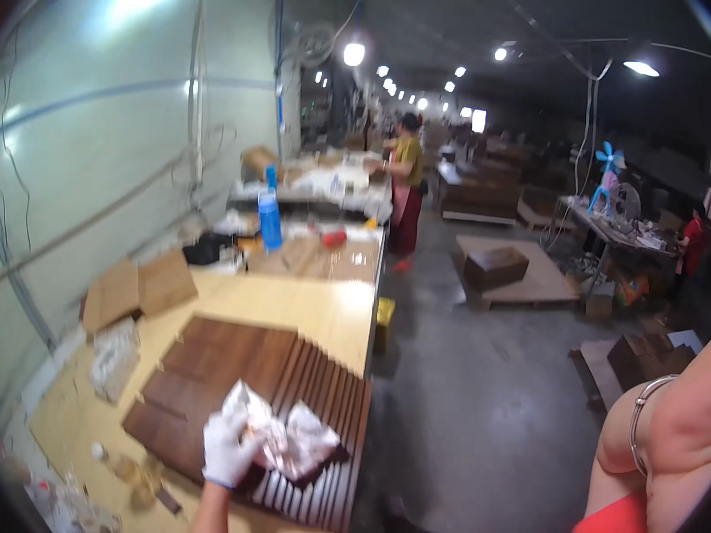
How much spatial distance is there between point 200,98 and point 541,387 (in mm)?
3014

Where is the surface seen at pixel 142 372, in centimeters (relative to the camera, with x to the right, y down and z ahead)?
(-68.3, 34.7, 63.2)

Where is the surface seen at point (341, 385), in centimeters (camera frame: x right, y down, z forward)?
(-3.4, 29.2, 62.4)

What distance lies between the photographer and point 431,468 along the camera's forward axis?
3.595 ft

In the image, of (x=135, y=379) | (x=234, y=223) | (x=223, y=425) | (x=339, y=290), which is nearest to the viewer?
(x=223, y=425)

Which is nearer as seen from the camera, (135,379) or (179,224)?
(135,379)

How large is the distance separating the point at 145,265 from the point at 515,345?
2.37 metres

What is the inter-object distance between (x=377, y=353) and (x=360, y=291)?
0.85 m

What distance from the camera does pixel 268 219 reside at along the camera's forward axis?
1261 millimetres

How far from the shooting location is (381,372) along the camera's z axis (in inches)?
65.54

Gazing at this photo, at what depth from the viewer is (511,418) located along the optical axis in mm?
1245

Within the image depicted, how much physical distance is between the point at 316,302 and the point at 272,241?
0.51m

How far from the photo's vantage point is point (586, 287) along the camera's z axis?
1956 mm

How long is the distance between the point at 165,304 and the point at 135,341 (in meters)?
0.23

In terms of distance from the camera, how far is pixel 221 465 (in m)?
0.31

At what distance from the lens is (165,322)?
83.4 centimetres

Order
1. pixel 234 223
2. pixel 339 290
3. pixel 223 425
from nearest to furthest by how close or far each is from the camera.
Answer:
pixel 223 425, pixel 339 290, pixel 234 223

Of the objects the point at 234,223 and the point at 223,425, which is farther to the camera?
the point at 234,223

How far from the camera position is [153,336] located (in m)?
0.78

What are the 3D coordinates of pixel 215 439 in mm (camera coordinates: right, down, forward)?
(-229, 284, 338)

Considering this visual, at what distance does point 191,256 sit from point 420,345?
1558 mm

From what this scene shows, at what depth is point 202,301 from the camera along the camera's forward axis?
950mm
